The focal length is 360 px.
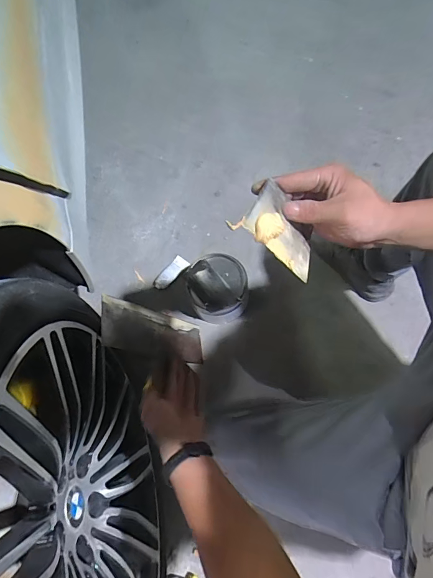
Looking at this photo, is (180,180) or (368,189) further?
(180,180)

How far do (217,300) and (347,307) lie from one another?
0.343m

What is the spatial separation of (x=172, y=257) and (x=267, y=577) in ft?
2.538

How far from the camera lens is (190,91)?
1100 millimetres

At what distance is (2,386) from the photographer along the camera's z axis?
1.219 ft

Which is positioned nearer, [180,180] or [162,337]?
[162,337]

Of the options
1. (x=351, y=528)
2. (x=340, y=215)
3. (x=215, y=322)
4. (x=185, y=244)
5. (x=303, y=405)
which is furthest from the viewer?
(x=185, y=244)

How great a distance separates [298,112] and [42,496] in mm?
1221

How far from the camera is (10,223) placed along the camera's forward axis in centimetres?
42.1

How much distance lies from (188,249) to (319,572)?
2.562 feet

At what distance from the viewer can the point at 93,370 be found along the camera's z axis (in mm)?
607

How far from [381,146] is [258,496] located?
3.410 ft

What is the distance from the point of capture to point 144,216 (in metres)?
1.056

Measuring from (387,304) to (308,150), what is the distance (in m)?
0.549

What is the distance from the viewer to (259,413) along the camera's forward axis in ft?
1.989

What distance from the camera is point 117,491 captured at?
597 millimetres

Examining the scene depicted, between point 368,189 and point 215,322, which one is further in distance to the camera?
point 215,322

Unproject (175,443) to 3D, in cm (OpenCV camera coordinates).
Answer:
(-5.4, 20.3, 47.7)

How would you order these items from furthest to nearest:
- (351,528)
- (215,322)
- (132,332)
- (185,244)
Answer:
1. (185,244)
2. (215,322)
3. (132,332)
4. (351,528)

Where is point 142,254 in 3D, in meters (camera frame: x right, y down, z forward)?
(-0.208, -0.097, 1.015)

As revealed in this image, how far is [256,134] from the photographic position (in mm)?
1169

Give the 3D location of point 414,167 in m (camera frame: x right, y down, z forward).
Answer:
(0.601, -0.369, 1.102)

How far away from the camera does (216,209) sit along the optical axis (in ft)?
3.417
